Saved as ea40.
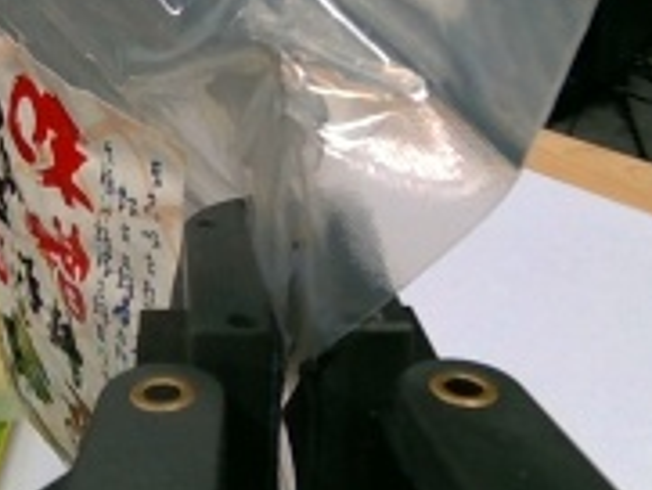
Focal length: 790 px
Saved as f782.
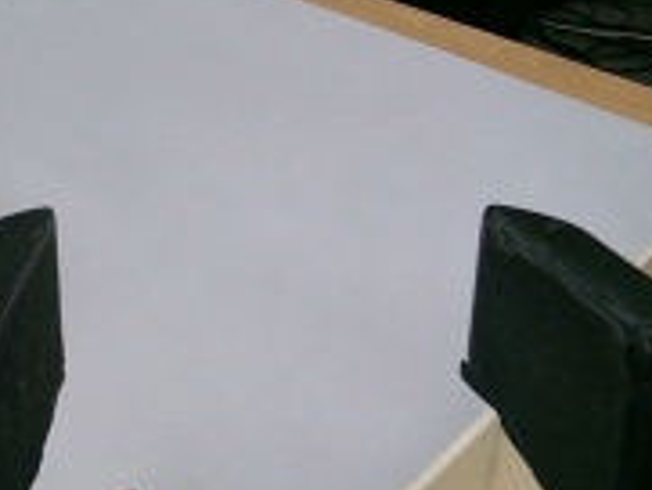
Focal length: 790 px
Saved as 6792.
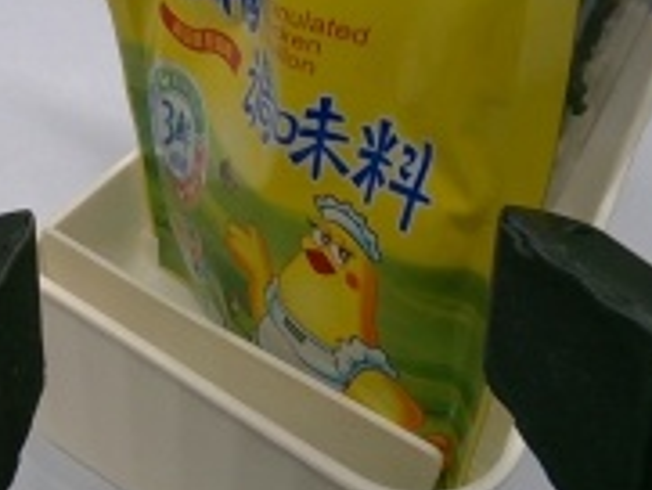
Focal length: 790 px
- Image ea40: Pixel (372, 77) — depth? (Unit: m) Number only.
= 0.082
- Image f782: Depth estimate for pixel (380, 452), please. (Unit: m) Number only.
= 0.293
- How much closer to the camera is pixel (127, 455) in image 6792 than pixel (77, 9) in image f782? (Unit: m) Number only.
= 0.356
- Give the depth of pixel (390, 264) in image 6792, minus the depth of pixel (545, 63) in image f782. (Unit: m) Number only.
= -0.378
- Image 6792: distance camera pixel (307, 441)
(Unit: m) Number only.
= 0.205
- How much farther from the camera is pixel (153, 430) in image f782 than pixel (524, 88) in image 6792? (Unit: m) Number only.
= 0.168
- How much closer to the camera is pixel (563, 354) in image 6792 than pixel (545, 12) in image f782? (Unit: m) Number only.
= 1.965
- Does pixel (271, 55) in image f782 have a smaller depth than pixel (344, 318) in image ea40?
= No.
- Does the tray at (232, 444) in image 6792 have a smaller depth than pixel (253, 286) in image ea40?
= No.
